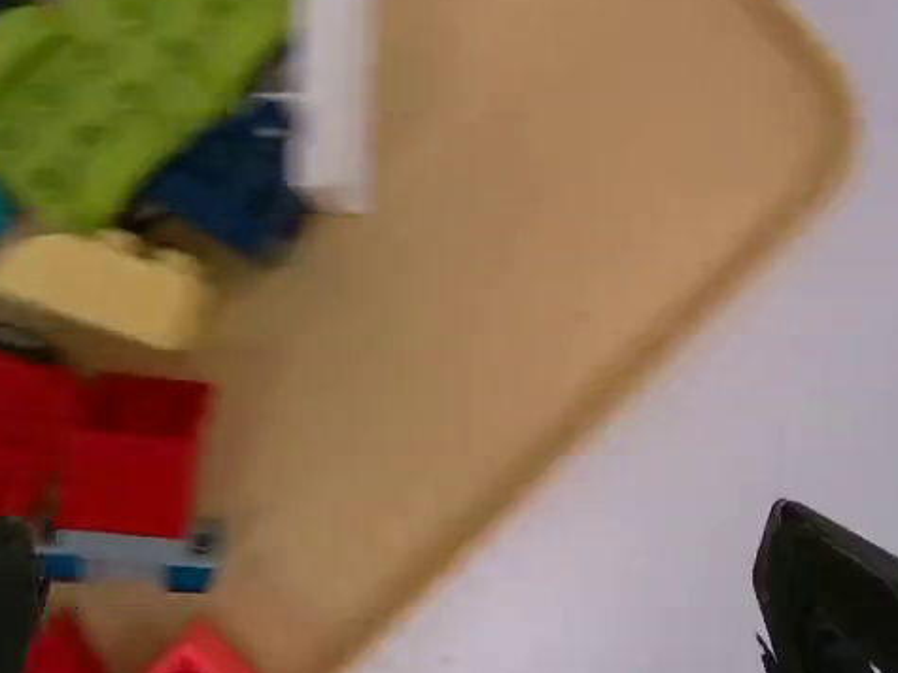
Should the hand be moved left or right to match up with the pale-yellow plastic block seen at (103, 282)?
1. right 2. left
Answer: 2
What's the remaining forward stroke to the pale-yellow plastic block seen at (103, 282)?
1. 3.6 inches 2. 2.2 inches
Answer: 1
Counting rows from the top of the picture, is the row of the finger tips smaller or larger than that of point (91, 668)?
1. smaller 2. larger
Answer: 1
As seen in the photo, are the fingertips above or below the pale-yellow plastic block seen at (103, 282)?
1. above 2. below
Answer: 2
